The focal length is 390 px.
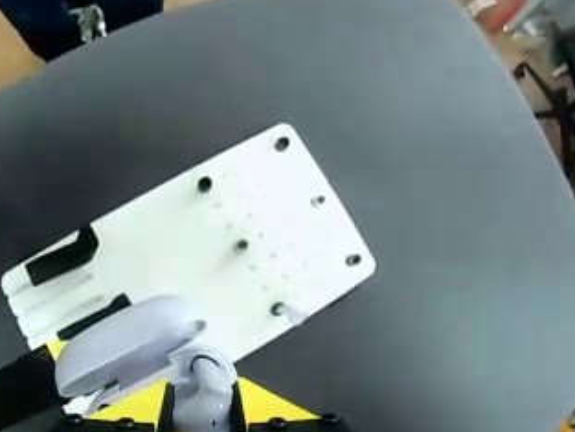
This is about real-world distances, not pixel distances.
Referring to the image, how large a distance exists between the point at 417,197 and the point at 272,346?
0.21 meters

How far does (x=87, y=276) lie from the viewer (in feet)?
0.93

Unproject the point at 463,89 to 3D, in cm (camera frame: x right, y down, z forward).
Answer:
(23.1, -16.2, 44.5)

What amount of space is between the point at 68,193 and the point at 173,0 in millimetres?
1254

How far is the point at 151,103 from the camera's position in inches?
13.41

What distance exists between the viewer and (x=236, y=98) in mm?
362

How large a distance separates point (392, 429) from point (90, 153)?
0.38 m

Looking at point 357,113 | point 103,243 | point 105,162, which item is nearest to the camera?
point 103,243

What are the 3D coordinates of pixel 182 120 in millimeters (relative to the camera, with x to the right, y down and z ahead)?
(-94, -90, 344)

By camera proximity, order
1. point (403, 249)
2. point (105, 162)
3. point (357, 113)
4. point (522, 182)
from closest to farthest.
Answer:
1. point (105, 162)
2. point (403, 249)
3. point (357, 113)
4. point (522, 182)

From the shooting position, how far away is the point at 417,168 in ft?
1.29

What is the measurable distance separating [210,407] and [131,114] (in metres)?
0.30

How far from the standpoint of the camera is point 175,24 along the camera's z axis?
0.37 m

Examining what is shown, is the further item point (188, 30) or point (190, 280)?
point (188, 30)

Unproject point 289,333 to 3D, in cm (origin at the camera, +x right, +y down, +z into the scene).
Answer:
(0.3, 9.9, 32.1)

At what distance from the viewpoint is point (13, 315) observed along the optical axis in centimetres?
26.5

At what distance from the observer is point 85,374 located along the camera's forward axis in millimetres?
86

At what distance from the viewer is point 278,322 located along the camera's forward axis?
1.034 feet

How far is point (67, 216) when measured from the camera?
0.30 m

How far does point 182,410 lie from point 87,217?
254mm

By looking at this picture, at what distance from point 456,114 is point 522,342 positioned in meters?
0.28

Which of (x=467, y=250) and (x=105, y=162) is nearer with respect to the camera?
(x=105, y=162)

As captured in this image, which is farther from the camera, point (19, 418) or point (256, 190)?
point (256, 190)
